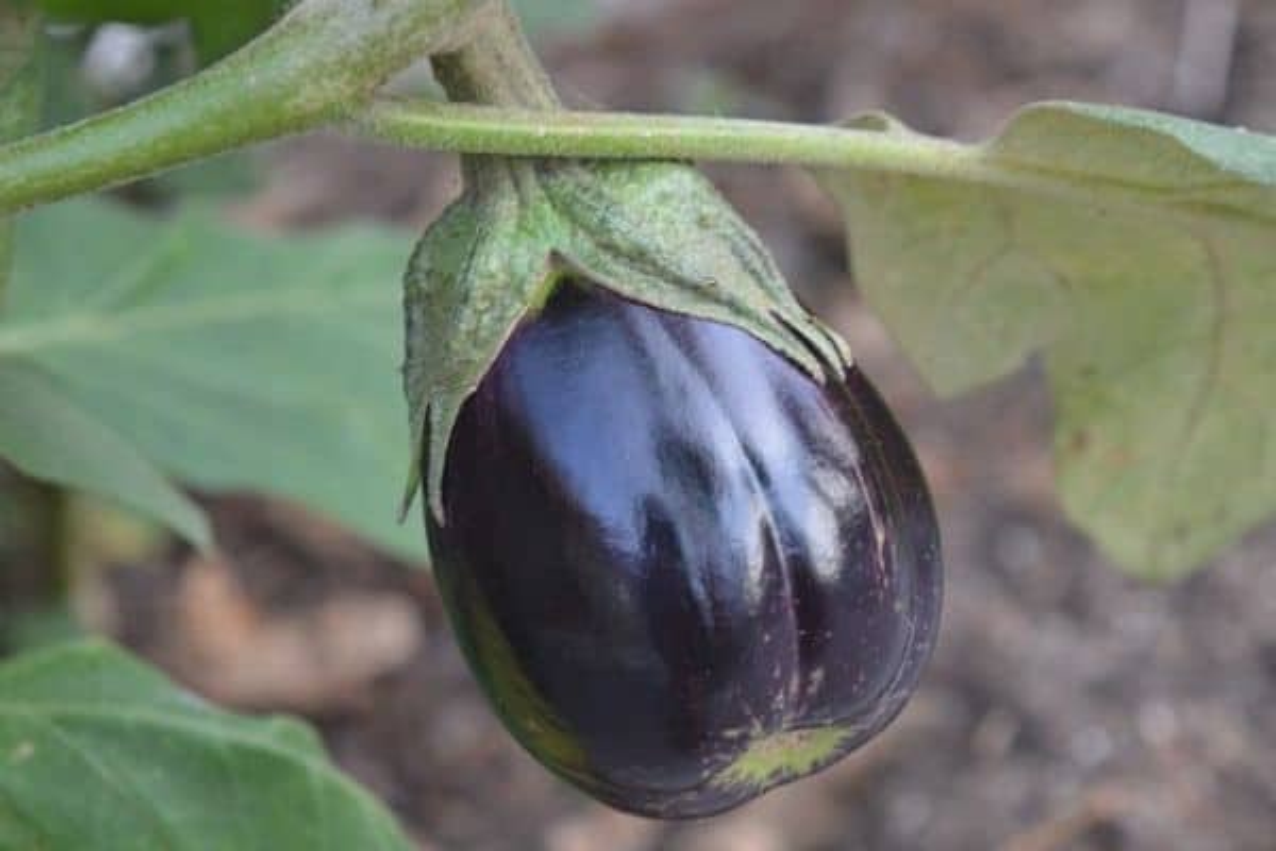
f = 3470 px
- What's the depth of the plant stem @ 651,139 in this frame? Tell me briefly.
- From the viewpoint of this photo, the plant stem @ 651,139 is 69.1 centimetres away.
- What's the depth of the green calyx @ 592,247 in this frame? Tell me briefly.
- From the viewpoint of this photo, the green calyx @ 592,247 is 70.3 centimetres away.
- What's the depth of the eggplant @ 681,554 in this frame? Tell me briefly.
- From the viewpoint of this photo, the eggplant @ 681,554 is 68.5 centimetres away.
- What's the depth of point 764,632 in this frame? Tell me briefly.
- From the viewpoint of this photo, point 764,632 is 69.4 centimetres away.
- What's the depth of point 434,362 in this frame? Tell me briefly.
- From the viewpoint of this photo, point 434,362 is 70.8 centimetres away.
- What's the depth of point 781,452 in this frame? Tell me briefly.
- From the viewpoint of this photo, point 781,452 is 69.2 centimetres away.
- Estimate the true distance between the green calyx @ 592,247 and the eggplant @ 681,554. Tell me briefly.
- The distance from the green calyx @ 592,247 to the eggplant @ 681,554 is 6.7 centimetres.
